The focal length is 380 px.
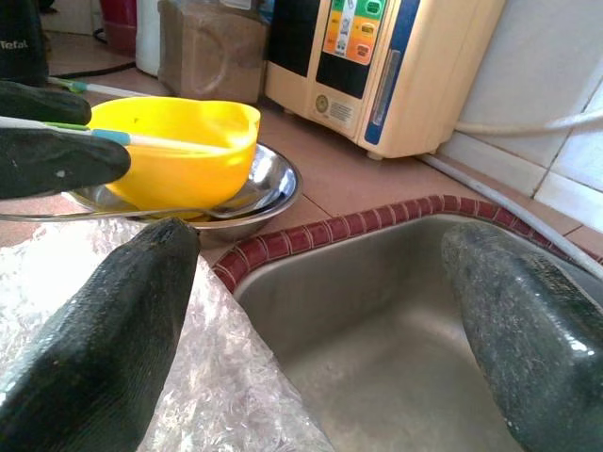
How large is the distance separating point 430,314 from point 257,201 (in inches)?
10.16

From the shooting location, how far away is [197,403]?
111mm

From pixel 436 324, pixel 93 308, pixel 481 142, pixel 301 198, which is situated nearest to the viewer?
pixel 93 308

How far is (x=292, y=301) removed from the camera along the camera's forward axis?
29.7 cm

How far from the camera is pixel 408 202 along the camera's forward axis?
35.4 cm

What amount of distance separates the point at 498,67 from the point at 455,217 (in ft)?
0.65

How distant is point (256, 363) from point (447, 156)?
1.438 feet

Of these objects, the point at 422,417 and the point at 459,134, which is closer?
the point at 422,417

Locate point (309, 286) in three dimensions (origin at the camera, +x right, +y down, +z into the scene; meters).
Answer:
(0.007, 0.054, 0.301)

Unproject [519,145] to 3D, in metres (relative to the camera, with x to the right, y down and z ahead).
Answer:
(0.250, -0.084, 0.427)

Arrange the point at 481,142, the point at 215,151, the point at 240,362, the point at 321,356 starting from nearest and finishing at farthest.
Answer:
the point at 240,362, the point at 215,151, the point at 321,356, the point at 481,142

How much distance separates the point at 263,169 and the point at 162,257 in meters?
0.22

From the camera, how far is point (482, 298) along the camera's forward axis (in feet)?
0.26

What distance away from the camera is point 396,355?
39.1 centimetres

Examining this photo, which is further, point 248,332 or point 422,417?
point 422,417

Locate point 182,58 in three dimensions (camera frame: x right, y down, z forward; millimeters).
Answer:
(-138, -187, 439)

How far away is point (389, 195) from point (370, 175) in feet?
0.12

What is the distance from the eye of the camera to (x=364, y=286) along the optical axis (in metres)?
0.35

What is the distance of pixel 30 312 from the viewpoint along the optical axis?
13.2 centimetres

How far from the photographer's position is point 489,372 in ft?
0.25

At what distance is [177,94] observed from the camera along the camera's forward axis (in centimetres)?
47.0

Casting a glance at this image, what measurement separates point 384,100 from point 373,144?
45 mm
